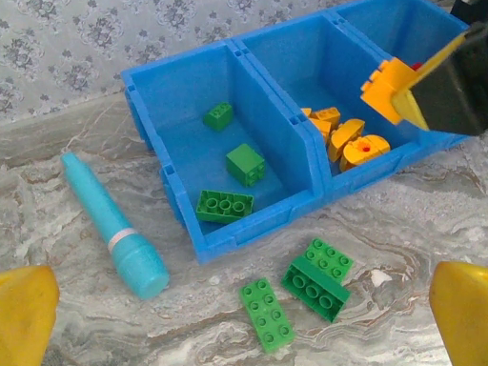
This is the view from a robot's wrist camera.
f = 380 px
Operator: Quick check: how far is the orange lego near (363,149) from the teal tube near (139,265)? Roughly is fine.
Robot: ~30 cm
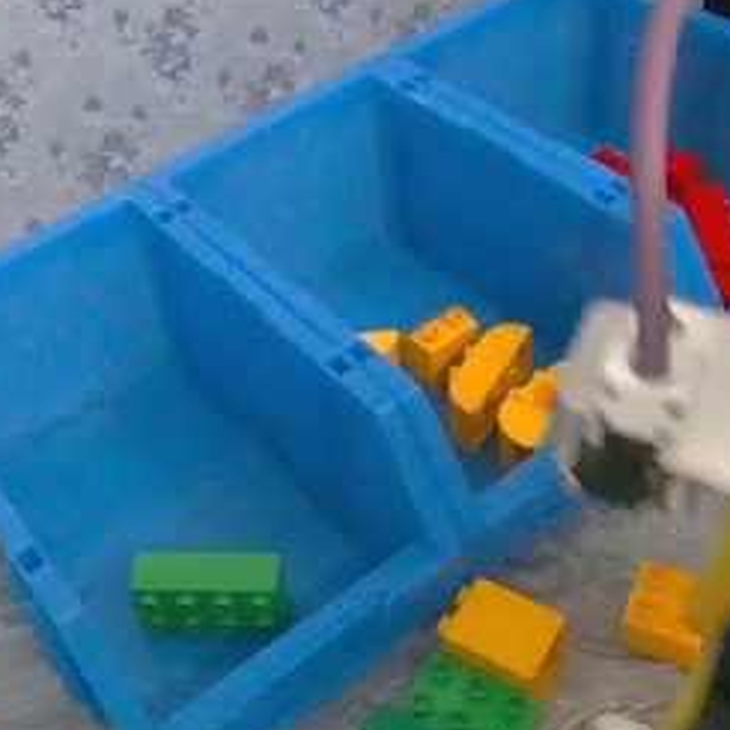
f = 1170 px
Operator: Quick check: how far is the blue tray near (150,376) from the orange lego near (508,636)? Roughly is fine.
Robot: ~25 cm
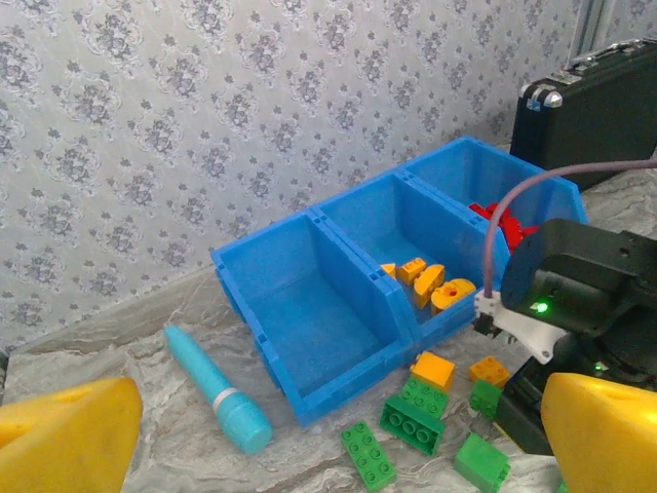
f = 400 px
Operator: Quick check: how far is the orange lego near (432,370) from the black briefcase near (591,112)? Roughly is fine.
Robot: ~42 cm
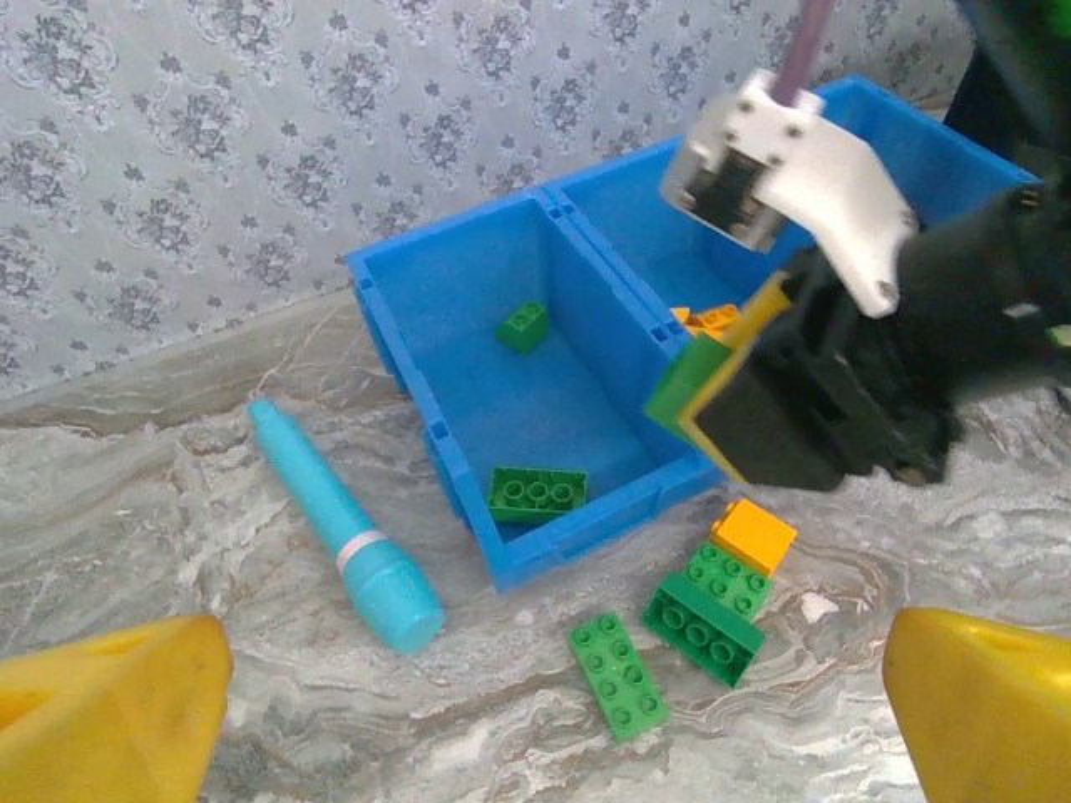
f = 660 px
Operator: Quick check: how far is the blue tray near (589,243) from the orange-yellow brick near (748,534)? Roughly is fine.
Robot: ~22 cm
